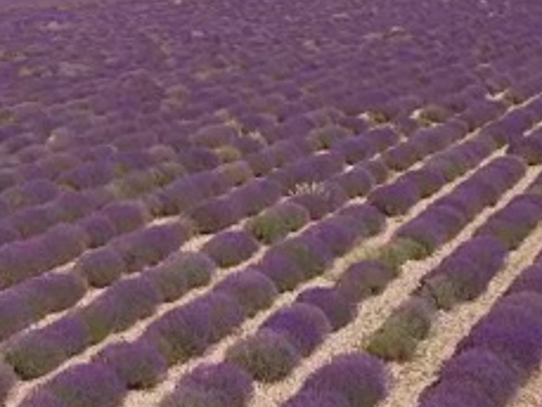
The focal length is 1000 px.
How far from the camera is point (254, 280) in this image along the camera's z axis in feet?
35.8

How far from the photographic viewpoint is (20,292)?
34.5 feet

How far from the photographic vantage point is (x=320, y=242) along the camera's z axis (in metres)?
12.3

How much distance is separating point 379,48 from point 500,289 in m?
20.5

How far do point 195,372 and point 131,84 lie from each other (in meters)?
17.1

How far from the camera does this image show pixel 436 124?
66.9ft

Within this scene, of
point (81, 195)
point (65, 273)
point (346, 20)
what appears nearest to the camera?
point (65, 273)

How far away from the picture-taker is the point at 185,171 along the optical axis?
1631 cm

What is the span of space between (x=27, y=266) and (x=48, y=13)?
36.3 m

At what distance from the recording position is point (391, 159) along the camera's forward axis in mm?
17061

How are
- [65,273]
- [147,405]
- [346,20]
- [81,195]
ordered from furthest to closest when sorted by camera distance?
[346,20] → [81,195] → [65,273] → [147,405]

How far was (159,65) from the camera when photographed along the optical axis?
28.4 m

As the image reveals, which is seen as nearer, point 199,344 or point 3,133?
point 199,344

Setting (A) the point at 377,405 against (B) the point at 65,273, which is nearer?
(A) the point at 377,405

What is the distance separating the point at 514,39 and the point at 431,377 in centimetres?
2573

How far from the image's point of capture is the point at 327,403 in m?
8.14

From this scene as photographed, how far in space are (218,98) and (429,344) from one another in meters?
13.3

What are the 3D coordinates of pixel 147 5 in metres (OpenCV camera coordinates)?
(-6.01, -9.64, 48.47)

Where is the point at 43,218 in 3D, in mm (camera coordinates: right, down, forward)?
(-3063, 205, 13402)

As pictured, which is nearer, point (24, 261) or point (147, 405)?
point (147, 405)

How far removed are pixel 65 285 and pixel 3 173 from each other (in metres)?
5.33

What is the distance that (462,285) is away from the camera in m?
11.1

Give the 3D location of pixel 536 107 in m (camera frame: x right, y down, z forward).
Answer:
(5.64, -2.05, 21.44)
